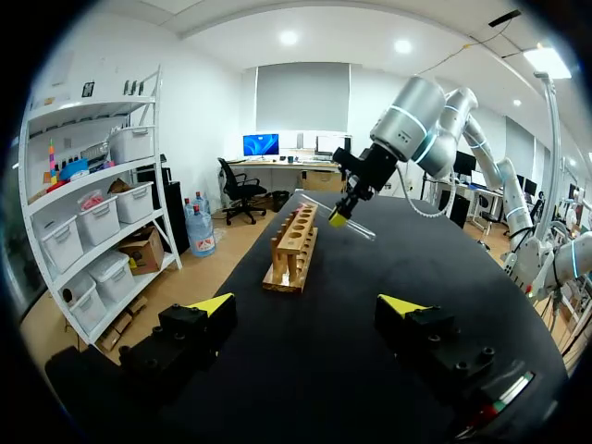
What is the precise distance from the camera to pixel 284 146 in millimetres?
2880

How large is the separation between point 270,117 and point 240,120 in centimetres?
55.1

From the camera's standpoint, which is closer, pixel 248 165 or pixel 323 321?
pixel 323 321

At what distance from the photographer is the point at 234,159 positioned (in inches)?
115.66

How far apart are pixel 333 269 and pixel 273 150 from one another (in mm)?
2789

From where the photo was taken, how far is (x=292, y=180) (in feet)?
9.592

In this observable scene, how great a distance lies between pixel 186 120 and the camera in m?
1.779

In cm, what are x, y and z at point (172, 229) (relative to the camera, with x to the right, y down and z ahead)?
(-126.3, 3.5, 154.8)

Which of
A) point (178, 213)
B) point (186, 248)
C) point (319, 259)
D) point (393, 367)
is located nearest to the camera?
point (393, 367)

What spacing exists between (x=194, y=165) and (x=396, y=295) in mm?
2598

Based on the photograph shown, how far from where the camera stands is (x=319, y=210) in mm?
701

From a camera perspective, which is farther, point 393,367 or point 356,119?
point 356,119

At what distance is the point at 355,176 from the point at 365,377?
1.113ft

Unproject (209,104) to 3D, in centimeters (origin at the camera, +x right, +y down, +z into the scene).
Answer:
(-131.4, -166.5, 206.3)

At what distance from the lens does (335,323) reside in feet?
0.816

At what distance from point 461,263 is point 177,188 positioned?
2.042 metres

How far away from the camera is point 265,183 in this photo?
301.9 centimetres

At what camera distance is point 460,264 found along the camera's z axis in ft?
1.212

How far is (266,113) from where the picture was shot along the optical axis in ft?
8.870

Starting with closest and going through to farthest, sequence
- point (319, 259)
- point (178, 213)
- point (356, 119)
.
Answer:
point (319, 259), point (178, 213), point (356, 119)

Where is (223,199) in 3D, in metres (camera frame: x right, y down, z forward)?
(-1.289, -0.423, 2.868)

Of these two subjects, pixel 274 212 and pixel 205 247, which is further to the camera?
pixel 274 212

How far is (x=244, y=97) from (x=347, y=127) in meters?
1.780
